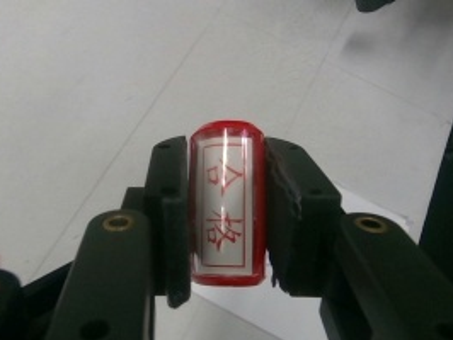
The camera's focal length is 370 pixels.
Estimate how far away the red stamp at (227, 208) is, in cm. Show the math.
Real size ≈ 4.4 cm
Endpoints: (227, 121), (227, 286)
Size in the image = 286 − 121 = 165 px
Distance from the camera = focal length × real size ÷ size in the image = 370 × 4.4 ÷ 165 = 9.9 cm
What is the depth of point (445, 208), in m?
0.360
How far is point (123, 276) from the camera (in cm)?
6.5
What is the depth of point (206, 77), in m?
0.268
